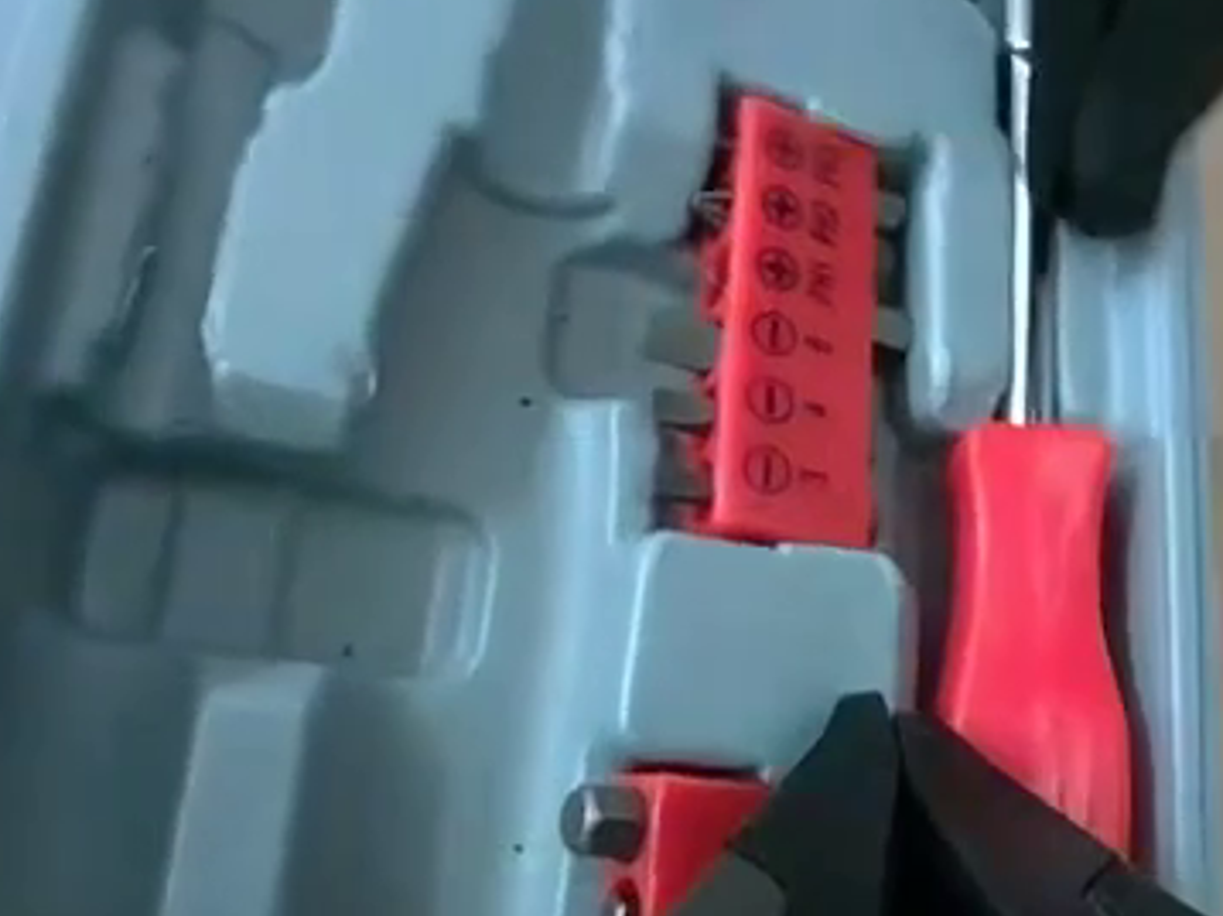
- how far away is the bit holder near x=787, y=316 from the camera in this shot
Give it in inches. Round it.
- 5 in.
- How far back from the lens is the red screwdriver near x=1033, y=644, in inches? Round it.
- 4 in.
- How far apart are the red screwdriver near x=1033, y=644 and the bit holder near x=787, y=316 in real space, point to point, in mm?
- 42 mm.
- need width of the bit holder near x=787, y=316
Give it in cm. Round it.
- 2 cm.
